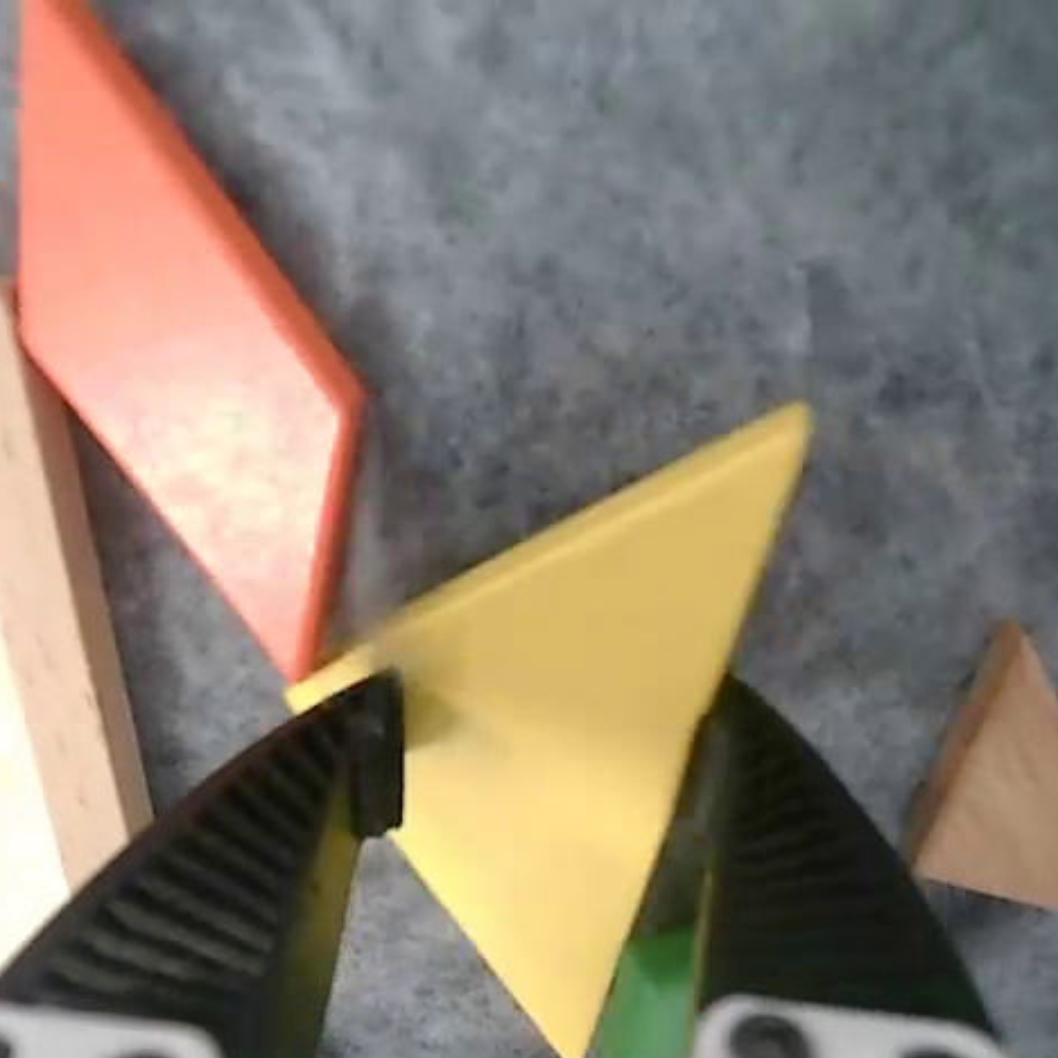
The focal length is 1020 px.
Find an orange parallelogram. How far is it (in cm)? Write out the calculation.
Location: (184, 387)
Edge pixels: (71, 406), (271, 258)
Span in the image = √((271 − 71)² + (406 − 258)²) = 249 px
Real span ≈ 2.6 cm
Distance = focal length × real span ÷ span in the image = 1020 × 2.6 ÷ 249 = 10.7 cm
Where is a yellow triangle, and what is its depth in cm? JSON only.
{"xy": [570, 679], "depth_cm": 11.6}
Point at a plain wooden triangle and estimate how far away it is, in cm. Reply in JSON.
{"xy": [1020, 803], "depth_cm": 12.8}
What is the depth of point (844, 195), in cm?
10.5
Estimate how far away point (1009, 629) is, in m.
0.123
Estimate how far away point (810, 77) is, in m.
0.100
